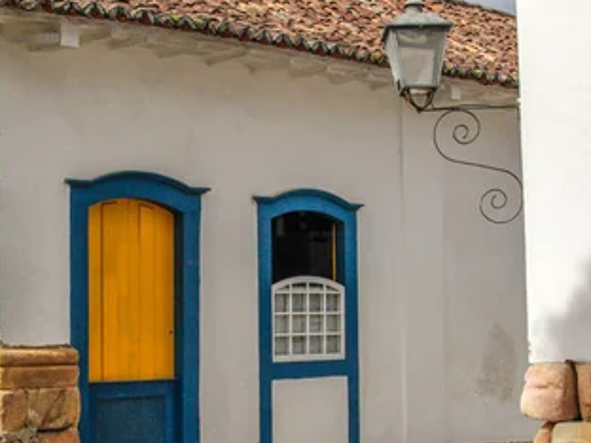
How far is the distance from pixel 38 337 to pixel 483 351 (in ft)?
16.2

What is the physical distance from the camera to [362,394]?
12082 millimetres

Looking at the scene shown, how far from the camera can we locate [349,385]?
1196 centimetres

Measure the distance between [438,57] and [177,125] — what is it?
3560mm

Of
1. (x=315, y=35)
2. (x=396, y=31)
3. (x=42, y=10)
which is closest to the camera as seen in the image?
(x=396, y=31)

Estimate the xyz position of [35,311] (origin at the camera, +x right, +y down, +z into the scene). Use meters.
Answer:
(-1.95, 0.67, 9.85)

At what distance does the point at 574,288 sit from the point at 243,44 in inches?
193

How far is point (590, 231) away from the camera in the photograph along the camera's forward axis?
631 centimetres

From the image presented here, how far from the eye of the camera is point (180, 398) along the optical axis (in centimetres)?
1075

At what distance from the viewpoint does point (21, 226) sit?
983 cm

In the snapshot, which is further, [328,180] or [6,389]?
[328,180]

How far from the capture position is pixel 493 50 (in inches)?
552

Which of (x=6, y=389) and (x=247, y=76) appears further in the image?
(x=247, y=76)

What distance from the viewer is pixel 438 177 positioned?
12885 millimetres

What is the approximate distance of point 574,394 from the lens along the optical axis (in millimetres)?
6250

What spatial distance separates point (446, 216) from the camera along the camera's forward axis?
12.9 m

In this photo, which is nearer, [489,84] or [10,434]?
[10,434]

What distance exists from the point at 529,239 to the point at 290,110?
5.41m

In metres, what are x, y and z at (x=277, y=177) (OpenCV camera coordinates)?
(-0.16, -0.39, 11.56)

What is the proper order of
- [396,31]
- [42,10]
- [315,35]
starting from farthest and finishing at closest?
[315,35] > [42,10] > [396,31]

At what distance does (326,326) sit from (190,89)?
252 centimetres

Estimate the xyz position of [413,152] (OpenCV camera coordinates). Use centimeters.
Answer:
(112, -66, 1271)

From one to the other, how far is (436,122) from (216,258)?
8.23 feet
